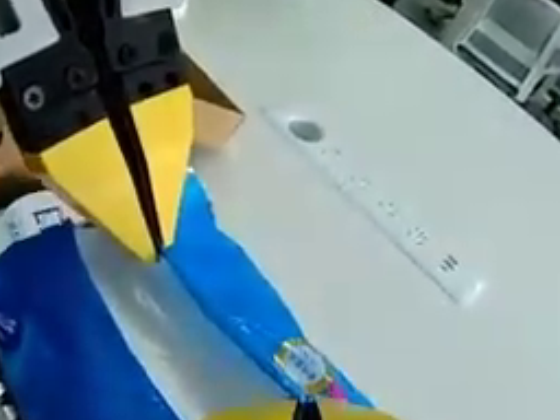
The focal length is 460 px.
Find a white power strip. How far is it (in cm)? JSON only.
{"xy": [440, 263], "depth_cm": 43.7}
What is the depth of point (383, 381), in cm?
31.8
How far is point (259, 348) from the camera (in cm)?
13.0
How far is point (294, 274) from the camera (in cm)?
36.1
